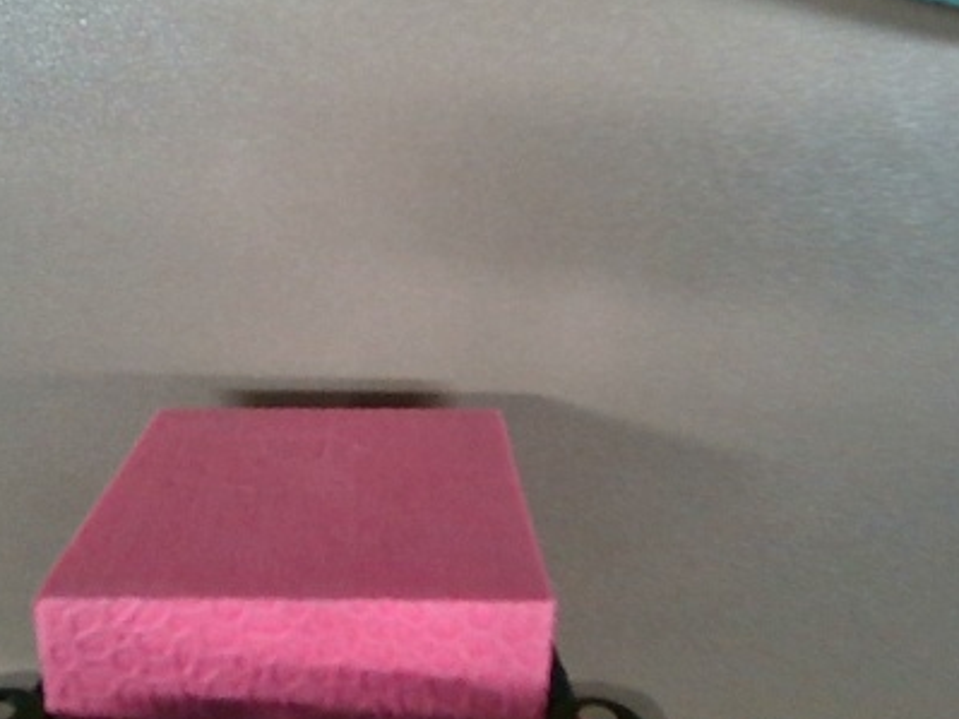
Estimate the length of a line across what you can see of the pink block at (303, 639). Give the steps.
Physical span ~ 6.1 cm
Edges: (39, 639), (551, 639)
Span in the image = 551 - 39 = 512 px
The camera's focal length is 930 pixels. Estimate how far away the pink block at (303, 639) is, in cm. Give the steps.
Distance from the camera = focal length * physical span / span in the image = 930 * 6.1 / 512 = 11.1 cm
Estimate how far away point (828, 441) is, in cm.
17.6
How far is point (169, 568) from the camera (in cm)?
11.5
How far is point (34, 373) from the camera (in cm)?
18.1
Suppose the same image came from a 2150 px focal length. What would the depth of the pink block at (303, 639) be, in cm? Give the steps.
Distance from the camera = focal length * physical span / span in the image = 2150 * 6.1 / 512 = 25.6 cm
